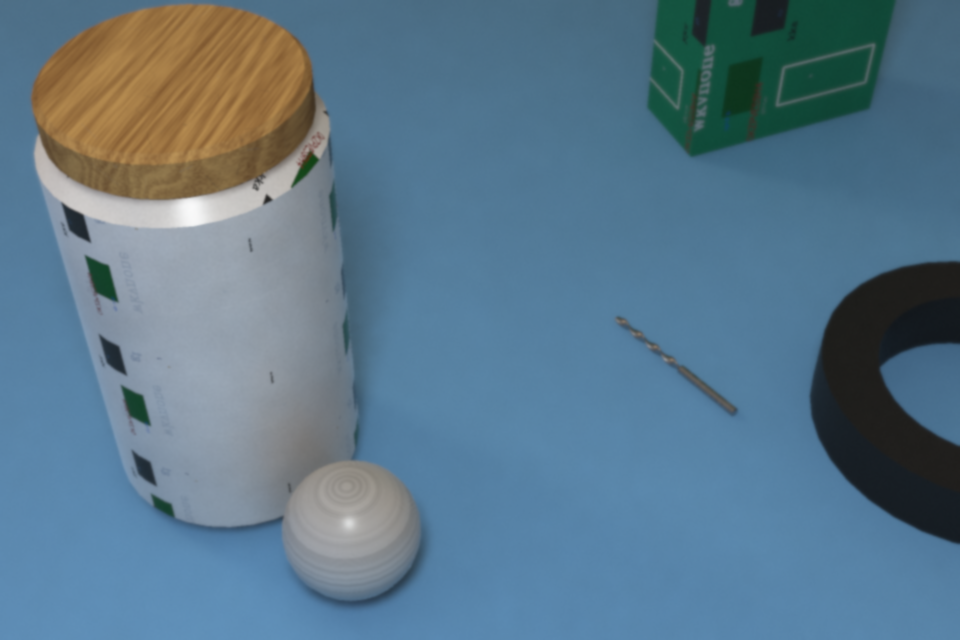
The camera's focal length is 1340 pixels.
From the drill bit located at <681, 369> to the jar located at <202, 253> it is 202 millimeters.
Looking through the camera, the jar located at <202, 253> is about 353 millimeters away.
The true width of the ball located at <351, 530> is 42 millimeters.
